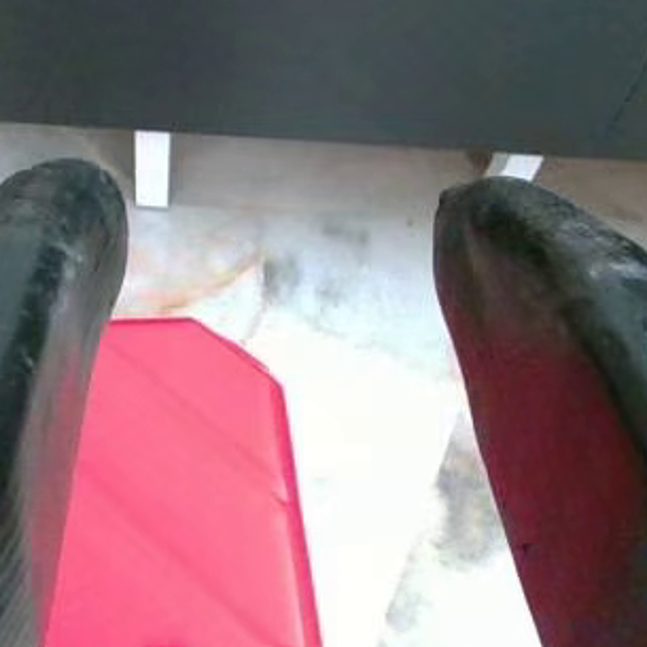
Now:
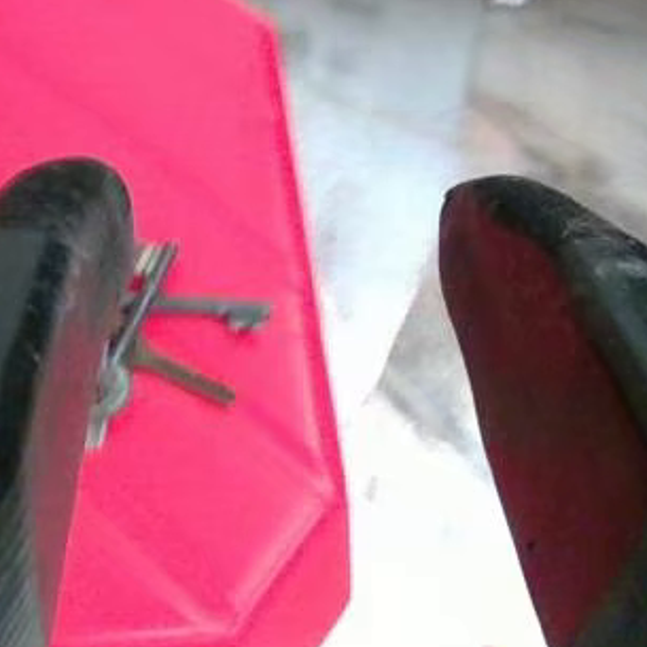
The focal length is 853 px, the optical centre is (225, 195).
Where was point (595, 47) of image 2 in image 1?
hidden
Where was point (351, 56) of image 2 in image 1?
[340, 284]
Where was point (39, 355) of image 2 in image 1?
on the gripper
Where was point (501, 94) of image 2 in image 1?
hidden
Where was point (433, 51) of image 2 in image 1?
[420, 280]
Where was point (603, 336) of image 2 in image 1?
on the gripper
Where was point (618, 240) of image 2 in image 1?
on the gripper
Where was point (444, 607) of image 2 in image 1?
out of view
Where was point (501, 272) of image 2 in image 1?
on the gripper
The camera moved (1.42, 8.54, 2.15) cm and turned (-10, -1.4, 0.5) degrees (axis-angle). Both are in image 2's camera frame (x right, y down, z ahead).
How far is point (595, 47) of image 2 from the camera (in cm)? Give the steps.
In image 1: hidden, so can't triangulate
Depth ≈ 95.9 cm
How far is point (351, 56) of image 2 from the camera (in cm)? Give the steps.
In image 1: (340, 284)
Lens distortion: small
Without the rotation = (340, 284) rotated by (10, 1.4, -0.5) degrees = (361, 134)
Parallax in y = 134 - 56 = 78 px
Pixels from centre = 134 - 195 = -61 px
Depth = (focal length · move down - pixels from centre · move ahead) / parallax = (853 · 8.54 - (-61) · 2.15) / 78 = (7284.62 - (-131.15)) / 78 = 7415.77 / 78 = 95.1 cm
